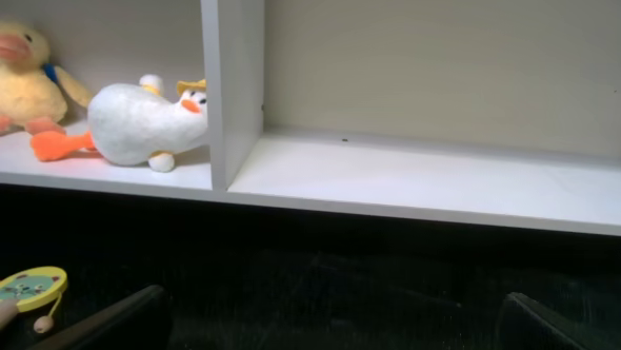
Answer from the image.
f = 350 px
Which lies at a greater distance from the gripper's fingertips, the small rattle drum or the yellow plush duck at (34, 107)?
yellow plush duck
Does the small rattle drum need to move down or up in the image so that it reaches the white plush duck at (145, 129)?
up
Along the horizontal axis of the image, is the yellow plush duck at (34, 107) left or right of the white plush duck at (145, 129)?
left
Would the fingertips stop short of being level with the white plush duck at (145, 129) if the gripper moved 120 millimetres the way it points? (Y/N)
Y
